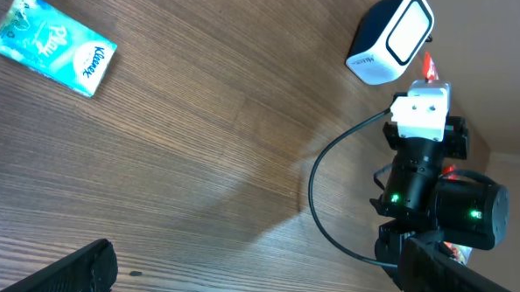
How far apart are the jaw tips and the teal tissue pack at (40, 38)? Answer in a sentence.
The gap between the jaw tips and the teal tissue pack at (40, 38) is about 24.4 cm.

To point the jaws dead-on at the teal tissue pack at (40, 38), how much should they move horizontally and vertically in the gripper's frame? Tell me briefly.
Shift 17.0 cm to the left and 5.7 cm up.

